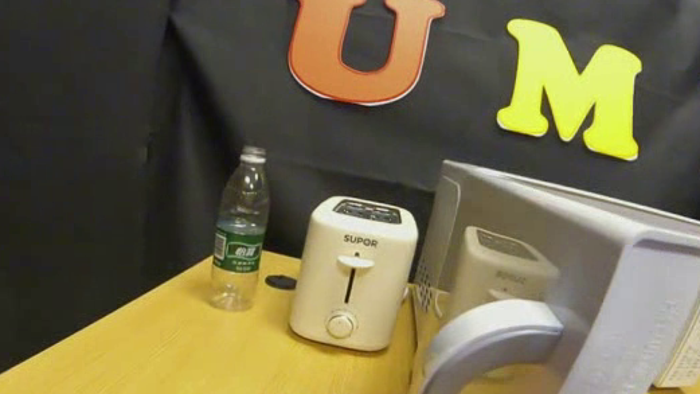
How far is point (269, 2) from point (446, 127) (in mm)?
441

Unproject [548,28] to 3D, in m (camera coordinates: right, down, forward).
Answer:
(0.410, -0.394, 0.756)

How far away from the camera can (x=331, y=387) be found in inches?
13.95

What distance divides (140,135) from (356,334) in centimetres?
58.3

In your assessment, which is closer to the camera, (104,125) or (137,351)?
(137,351)

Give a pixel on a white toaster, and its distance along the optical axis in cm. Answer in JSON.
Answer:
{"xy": [354, 289], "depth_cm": 42.0}

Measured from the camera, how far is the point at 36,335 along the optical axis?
57.7 cm

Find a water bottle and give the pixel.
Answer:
[239, 227]

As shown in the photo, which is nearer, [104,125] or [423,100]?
[104,125]

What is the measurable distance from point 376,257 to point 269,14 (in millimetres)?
611

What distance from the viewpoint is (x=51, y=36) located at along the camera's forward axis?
51.0 centimetres

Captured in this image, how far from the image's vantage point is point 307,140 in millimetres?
780

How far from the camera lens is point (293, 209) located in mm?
791

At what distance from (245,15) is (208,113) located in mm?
233

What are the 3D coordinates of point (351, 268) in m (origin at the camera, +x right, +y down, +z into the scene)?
(0.002, 0.079, 0.414)

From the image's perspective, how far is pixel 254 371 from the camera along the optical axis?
35.9 centimetres

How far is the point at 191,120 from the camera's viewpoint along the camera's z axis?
2.552 feet

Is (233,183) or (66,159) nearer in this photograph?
(233,183)

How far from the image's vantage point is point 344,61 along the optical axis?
0.770 m
